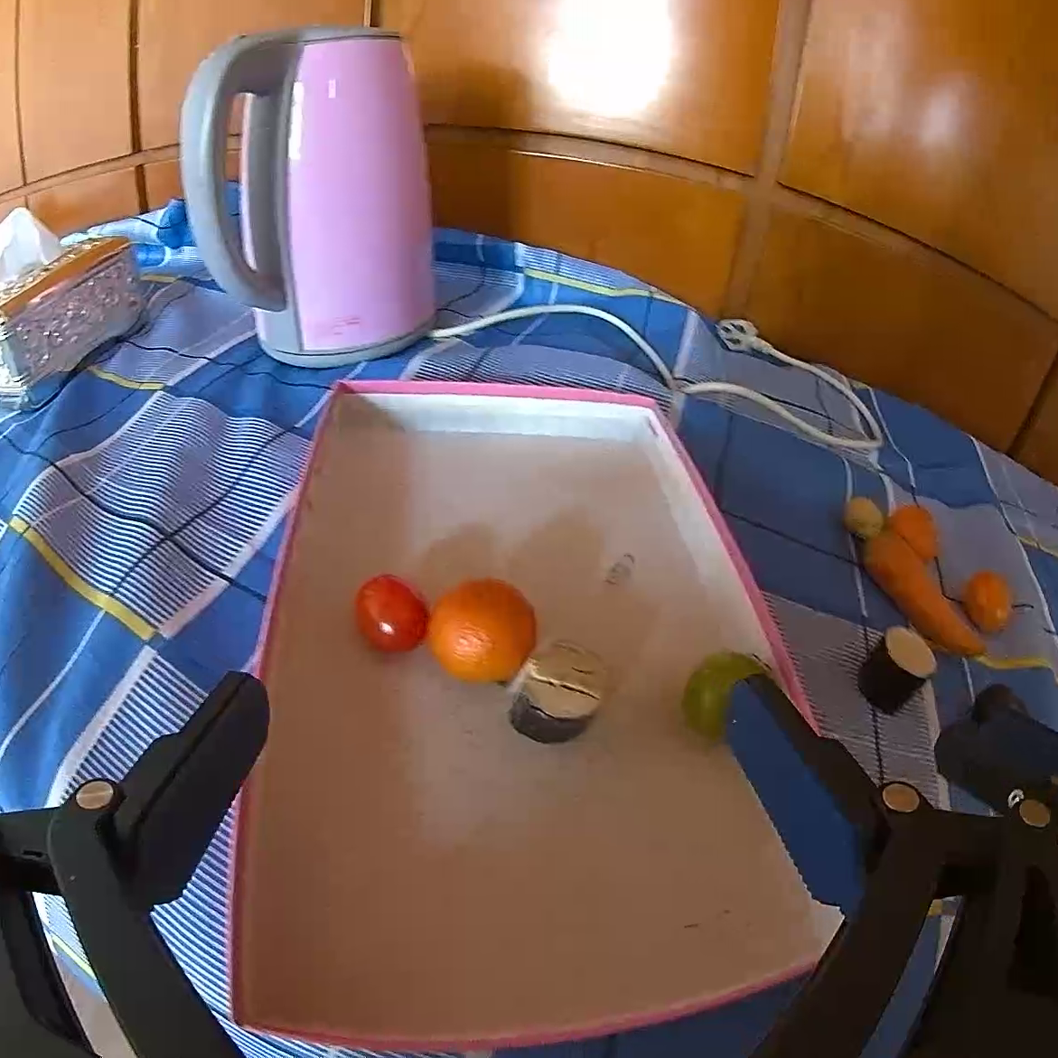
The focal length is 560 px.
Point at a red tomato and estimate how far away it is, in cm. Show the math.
Position in the image: (392, 619)
Opposite edges: (391, 575), (391, 651)
Size in the image = 651 − 575 = 76 px
Real size ≈ 2.8 cm
Depth = focal length × real size ÷ size in the image = 560 × 2.8 ÷ 76 = 20.6 cm
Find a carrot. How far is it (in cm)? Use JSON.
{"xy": [889, 558], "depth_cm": 25.7}
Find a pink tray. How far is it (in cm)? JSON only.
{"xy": [443, 880], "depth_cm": 14.6}
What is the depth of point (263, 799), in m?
0.152
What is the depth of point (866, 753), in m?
0.185
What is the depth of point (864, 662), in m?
0.220
